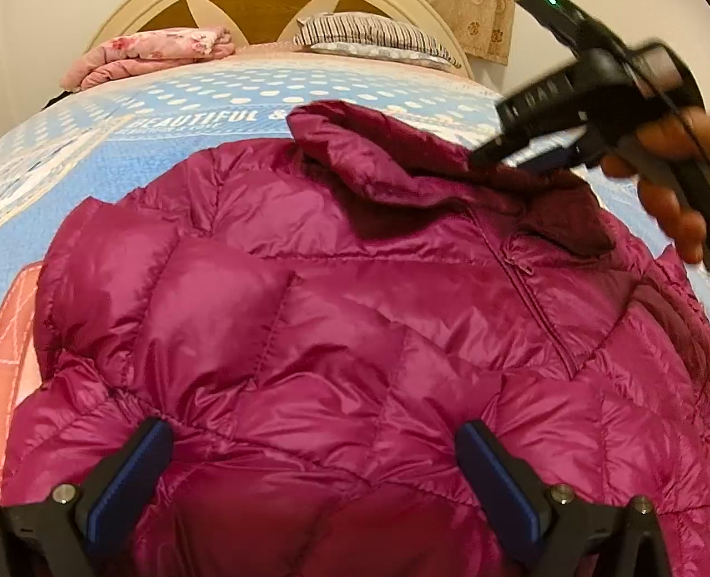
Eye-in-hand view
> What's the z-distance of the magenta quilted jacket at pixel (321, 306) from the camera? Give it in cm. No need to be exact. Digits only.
11
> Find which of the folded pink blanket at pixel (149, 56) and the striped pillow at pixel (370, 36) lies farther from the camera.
striped pillow
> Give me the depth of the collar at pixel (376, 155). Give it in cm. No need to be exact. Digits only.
17
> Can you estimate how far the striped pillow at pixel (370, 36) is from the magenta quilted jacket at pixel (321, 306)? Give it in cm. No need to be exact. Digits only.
128
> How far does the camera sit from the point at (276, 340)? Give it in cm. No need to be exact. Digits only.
10
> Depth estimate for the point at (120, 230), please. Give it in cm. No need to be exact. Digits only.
11
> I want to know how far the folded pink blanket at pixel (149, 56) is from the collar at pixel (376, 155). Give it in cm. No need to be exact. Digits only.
103
